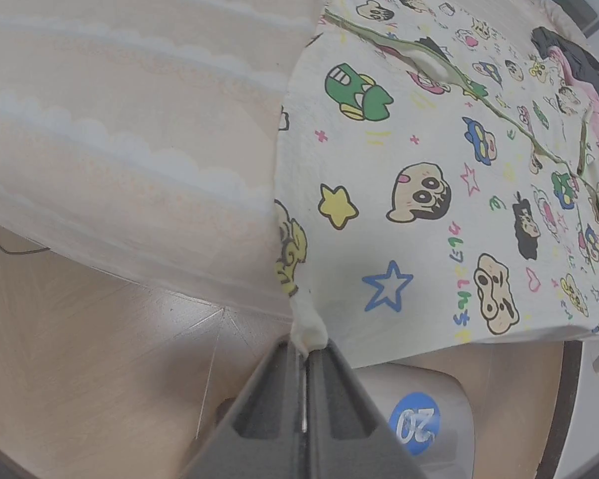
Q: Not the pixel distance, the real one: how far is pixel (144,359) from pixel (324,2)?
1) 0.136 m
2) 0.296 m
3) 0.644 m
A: 3
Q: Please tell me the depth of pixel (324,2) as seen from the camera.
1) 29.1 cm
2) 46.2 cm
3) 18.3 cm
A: 3
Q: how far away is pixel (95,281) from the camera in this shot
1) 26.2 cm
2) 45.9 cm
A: 2
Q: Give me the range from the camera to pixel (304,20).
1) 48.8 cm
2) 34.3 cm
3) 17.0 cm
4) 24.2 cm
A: 3
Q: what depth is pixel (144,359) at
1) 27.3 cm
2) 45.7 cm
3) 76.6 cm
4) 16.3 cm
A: 2
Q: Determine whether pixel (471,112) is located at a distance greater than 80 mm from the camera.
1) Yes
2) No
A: 1
